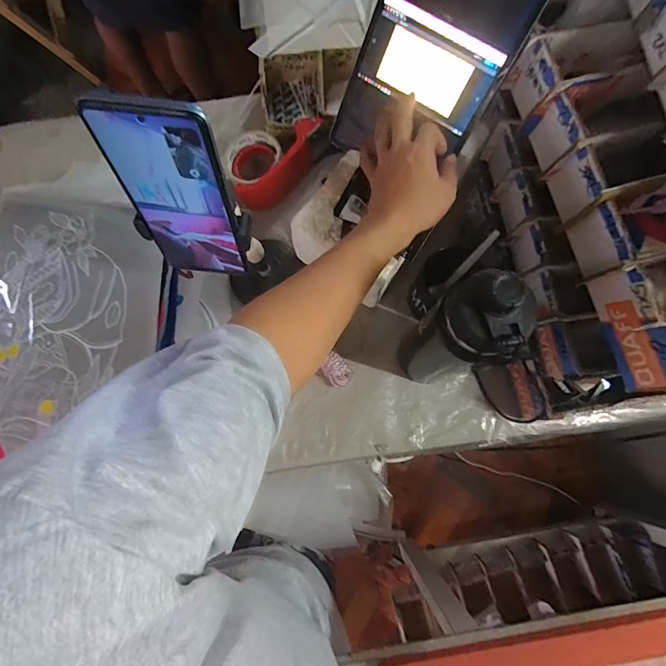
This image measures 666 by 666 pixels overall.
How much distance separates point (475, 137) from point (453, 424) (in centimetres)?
36.9

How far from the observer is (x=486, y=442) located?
0.56 m

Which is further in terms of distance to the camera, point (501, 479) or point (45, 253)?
point (501, 479)

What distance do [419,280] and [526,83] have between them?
0.25 metres

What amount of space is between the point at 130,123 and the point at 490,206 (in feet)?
1.51

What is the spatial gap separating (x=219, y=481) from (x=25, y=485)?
3.81 inches

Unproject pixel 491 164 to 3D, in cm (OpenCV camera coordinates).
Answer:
(21.8, -23.1, 55.2)

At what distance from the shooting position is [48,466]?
160mm

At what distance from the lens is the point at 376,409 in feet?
1.83

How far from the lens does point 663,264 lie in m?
0.41

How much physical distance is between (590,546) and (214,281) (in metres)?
1.10

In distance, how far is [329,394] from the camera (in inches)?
22.34

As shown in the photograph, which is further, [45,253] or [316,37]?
[316,37]

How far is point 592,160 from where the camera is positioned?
378mm

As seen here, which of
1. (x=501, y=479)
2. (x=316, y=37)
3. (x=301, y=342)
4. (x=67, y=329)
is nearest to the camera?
(x=301, y=342)

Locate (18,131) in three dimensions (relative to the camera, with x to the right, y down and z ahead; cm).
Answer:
(-53.5, -34.4, 68.6)

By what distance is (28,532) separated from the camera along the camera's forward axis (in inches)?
5.36

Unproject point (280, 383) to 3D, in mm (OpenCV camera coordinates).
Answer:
(-41, 40, 316)

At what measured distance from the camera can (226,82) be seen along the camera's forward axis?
1340 mm

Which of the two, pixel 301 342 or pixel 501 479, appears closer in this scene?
pixel 301 342

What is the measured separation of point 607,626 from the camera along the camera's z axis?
15.71 inches

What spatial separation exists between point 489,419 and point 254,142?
538mm

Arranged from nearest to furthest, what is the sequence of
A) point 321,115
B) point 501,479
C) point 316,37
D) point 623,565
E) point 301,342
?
point 301,342 < point 321,115 < point 316,37 < point 623,565 < point 501,479
